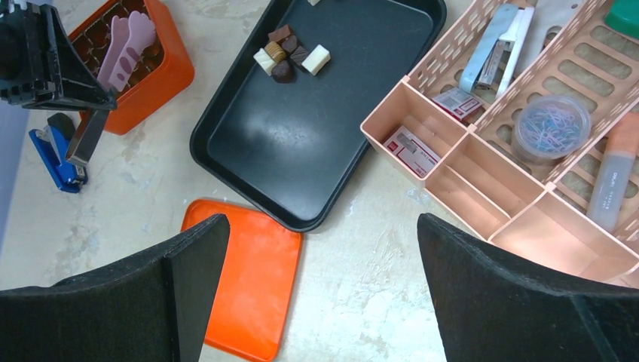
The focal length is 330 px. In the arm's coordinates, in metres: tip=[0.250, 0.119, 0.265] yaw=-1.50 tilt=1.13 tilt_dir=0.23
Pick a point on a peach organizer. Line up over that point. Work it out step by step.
Peach organizer: pixel (582, 63)
Going straight down, the gripper lands at: (394, 241)
Offset right in the picture ≈ 0.211 m
Offset up in the picture ≈ 0.186 m
Picture right, in the arm's axes = (cos(yaw), sin(yaw)) = (cos(-1.50), sin(-1.50)) = (0.071, -0.997)
Picture up, in the arm's axes = (-sin(yaw), cos(yaw)) = (0.997, 0.071)
Move = offset right · picture right + offset up · picture up = 0.211 · (0.071, -0.997) + 0.186 · (0.997, 0.071) = (0.200, -0.197) m
New position = tip + move = (0.250, 0.119) + (0.200, -0.197) = (0.450, -0.078) m
Distance to move = √(0.200² + (-0.197)²) = 0.281 m
Lined up before moving (within 0.02 m)? 0.281 ≥ 0.02, so no
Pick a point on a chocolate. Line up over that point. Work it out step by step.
Chocolate: pixel (282, 71)
Going straight down, the gripper lands at: (394, 241)
Offset right in the picture ≈ -0.139 m
Offset up in the picture ≈ 0.232 m
Picture right, in the arm's axes = (cos(yaw), sin(yaw)) = (cos(-1.50), sin(-1.50)) = (0.071, -0.997)
Picture up, in the arm's axes = (-sin(yaw), cos(yaw)) = (0.997, 0.071)
Move = offset right · picture right + offset up · picture up = -0.139 · (0.071, -0.997) + 0.232 · (0.997, 0.071) = (0.221, 0.155) m
New position = tip + move = (0.250, 0.119) + (0.221, 0.155) = (0.471, 0.274) m
Distance to move = √(0.221² + 0.155²) = 0.270 m
Lined up before moving (within 0.02 m)? 0.270 ≥ 0.02, so no
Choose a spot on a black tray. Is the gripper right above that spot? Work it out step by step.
Black tray: pixel (278, 141)
Going straight down, the gripper lands at: (394, 241)
Offset right in the picture ≈ -0.153 m
Offset up in the picture ≈ 0.139 m
Picture right, in the arm's axes = (cos(yaw), sin(yaw)) = (cos(-1.50), sin(-1.50)) = (0.071, -0.997)
Picture up, in the arm's axes = (-sin(yaw), cos(yaw)) = (0.997, 0.071)
Move = offset right · picture right + offset up · picture up = -0.153 · (0.071, -0.997) + 0.139 · (0.997, 0.071) = (0.128, 0.162) m
New position = tip + move = (0.250, 0.119) + (0.128, 0.162) = (0.378, 0.281) m
Distance to move = √(0.128² + 0.162²) = 0.206 m
Lined up (within 0.02 m)? 0.206 ≥ 0.02, so no
